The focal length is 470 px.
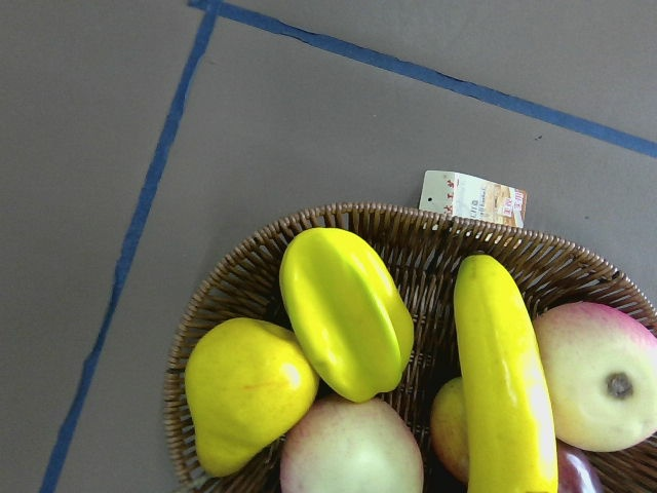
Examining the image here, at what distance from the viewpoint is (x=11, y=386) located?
31.9 centimetres

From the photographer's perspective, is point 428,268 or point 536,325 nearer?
point 536,325

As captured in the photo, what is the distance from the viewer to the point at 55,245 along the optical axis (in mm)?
322

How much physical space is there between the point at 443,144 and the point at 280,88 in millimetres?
119

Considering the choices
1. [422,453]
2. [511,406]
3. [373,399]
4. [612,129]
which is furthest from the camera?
[612,129]

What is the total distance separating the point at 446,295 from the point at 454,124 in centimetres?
11.8

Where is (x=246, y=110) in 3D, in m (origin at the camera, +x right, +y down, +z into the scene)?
(-0.057, -0.092, 0.326)

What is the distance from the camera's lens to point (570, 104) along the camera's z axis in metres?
0.332

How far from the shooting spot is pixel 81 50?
0.324m

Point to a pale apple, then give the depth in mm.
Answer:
[602,379], 246 mm

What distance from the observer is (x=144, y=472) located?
0.319 metres

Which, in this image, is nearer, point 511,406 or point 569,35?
point 511,406

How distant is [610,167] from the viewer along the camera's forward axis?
13.09 inches

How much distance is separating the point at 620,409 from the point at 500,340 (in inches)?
2.79

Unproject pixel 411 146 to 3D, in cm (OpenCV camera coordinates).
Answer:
(5.6, -6.8, 32.9)

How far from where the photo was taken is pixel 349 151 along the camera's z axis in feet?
1.074

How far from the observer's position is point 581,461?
0.273m

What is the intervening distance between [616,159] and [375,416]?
245 millimetres
